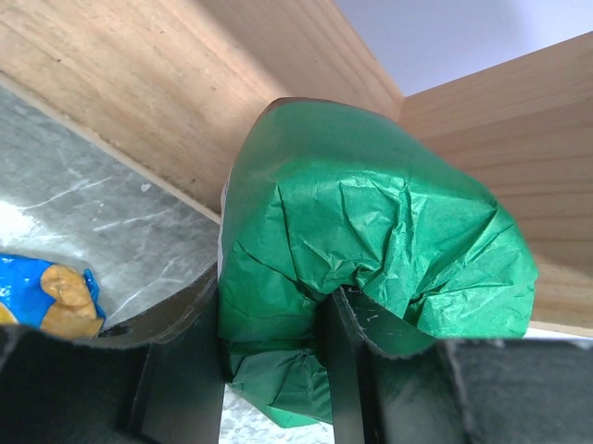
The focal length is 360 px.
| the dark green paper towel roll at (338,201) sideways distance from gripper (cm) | right 1.8 |
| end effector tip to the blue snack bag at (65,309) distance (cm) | 24.7 |
